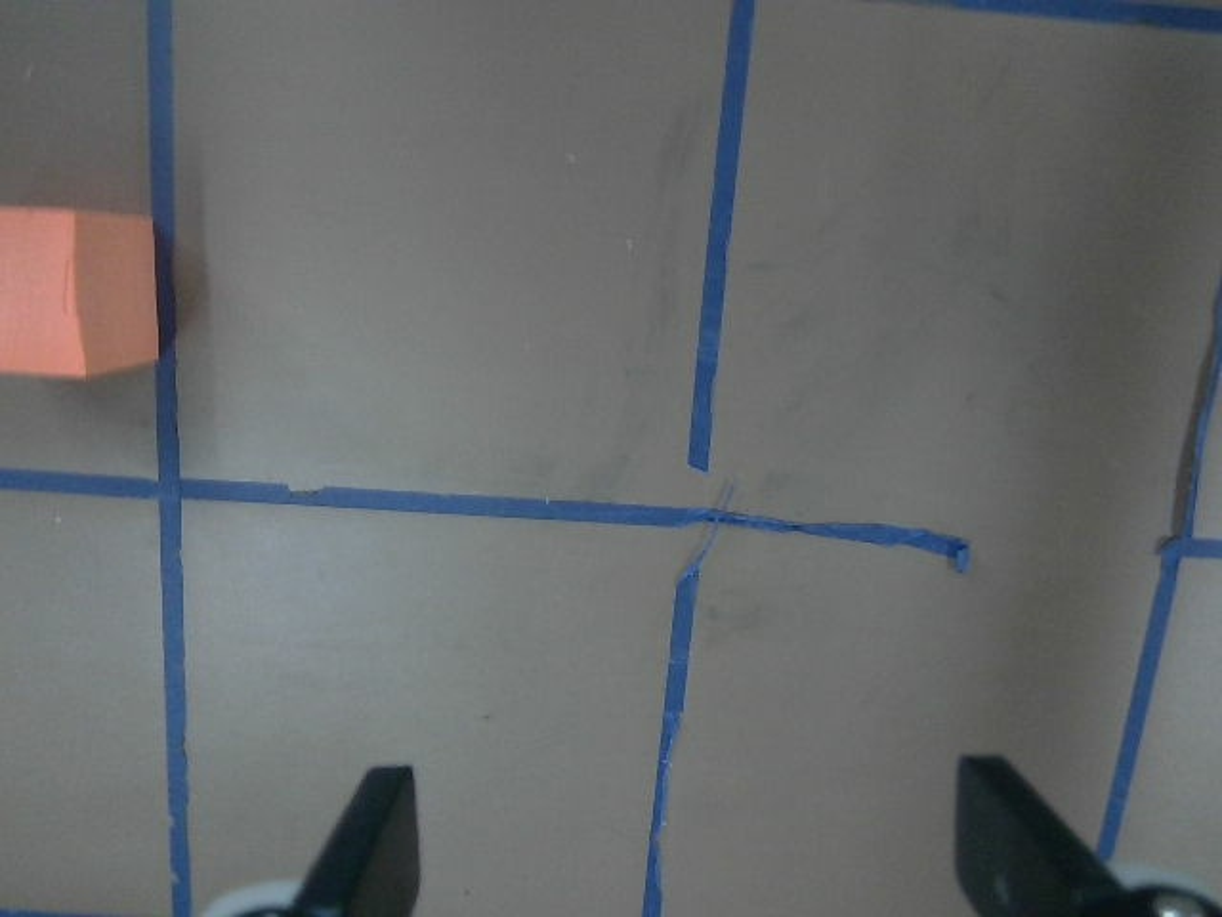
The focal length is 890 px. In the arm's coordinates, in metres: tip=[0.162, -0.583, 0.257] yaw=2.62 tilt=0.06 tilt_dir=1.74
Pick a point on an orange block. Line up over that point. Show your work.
Orange block: pixel (79, 291)
Spot straight below the gripper: (623, 501)
Error right in the image ~ -0.207 m
Error up in the image ~ 0.099 m
Image right, in the arm's axes = (cos(yaw), sin(yaw)) = (cos(2.62), sin(2.62)) = (-0.867, 0.498)
Image up, in the arm's axes = (-sin(yaw), cos(yaw)) = (-0.498, -0.867)
Move = error right * image right + error up * image up = -0.207 * (-0.867, 0.498) + 0.099 * (-0.498, -0.867) = (0.130, -0.189) m
Target = tip + move = (0.162, -0.583) + (0.130, -0.189) = (0.292, -0.772) m
Distance to move = sqrt(0.130**2 + (-0.189)**2) = 0.229 m
Lined up already (within 0.02 m)? 0.229 >= 0.02, so no
